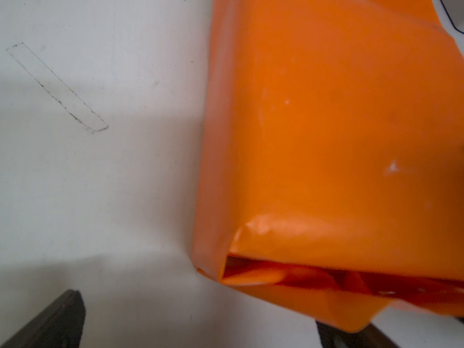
What move in the plane perpendicular to the gripper's axis makes the tool tip face the orange paper near (356,211) head-on (cm)?
Answer: 5.0 centimeters right; 4.1 centimeters up
Depth reading at the orange paper near (356,211) (cm)?
Answer: 7.7 centimeters
